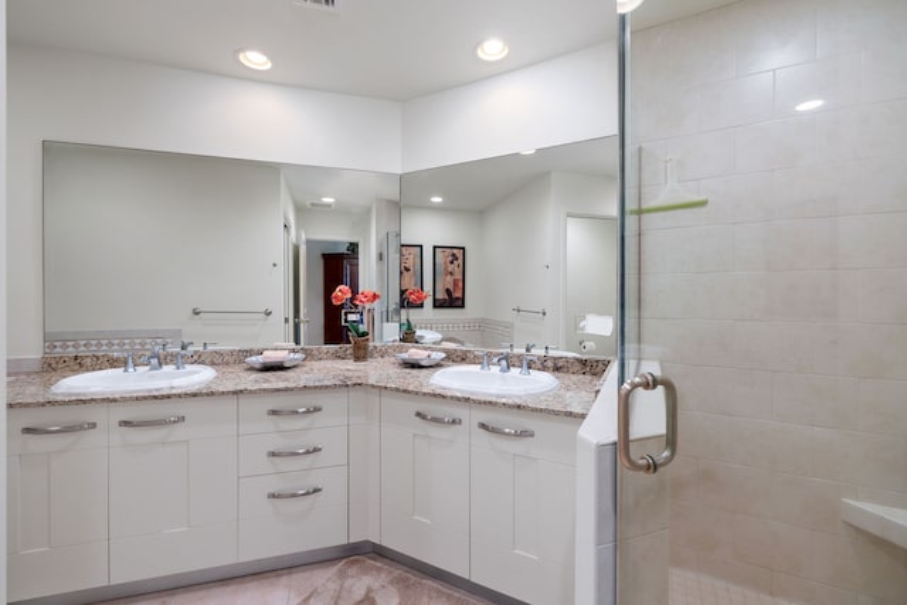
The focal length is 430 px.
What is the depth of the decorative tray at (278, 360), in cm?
221.7
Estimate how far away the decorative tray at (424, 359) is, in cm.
230.5
